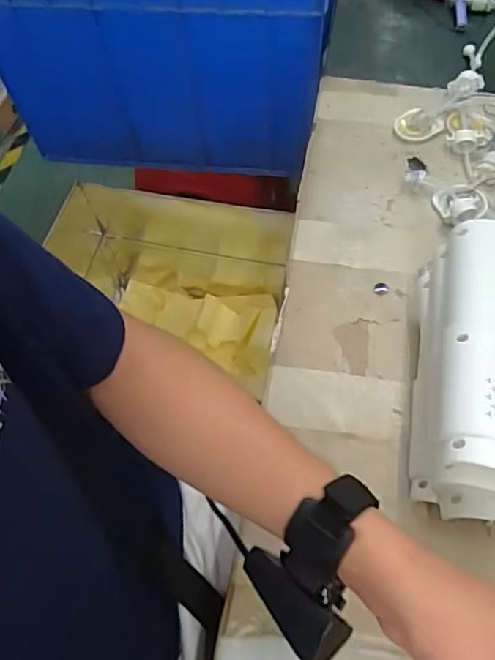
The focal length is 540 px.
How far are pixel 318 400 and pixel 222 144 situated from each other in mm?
576

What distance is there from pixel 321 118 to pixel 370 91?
3.14 inches

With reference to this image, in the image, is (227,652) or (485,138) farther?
(485,138)

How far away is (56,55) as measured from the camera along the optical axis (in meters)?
0.780

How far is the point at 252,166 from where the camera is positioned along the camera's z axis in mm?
933

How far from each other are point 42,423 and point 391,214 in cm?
41.1

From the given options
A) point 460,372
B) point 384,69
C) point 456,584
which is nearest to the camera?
point 456,584

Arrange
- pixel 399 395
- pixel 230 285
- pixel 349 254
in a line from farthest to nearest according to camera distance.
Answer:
1. pixel 230 285
2. pixel 349 254
3. pixel 399 395

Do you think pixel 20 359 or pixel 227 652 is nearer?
pixel 20 359

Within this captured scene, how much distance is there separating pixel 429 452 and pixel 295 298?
0.214 metres

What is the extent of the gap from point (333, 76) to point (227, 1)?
0.560 ft

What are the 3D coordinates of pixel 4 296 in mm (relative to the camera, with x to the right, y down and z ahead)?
(-125, -18, 279)

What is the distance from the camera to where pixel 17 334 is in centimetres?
29.0

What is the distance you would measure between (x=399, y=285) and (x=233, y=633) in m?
0.325

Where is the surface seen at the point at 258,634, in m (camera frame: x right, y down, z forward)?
(0.009, 0.213, 0.405)

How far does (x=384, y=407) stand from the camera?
479 mm

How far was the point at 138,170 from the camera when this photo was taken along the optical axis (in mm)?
981

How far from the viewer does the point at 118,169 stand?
983 mm

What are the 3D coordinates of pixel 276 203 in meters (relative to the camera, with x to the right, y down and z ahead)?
(0.055, -0.240, 0.989)

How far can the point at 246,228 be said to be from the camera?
1203mm

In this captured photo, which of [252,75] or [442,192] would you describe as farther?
[252,75]

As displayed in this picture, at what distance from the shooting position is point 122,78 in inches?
32.19

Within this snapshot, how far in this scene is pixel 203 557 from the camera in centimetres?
56.3
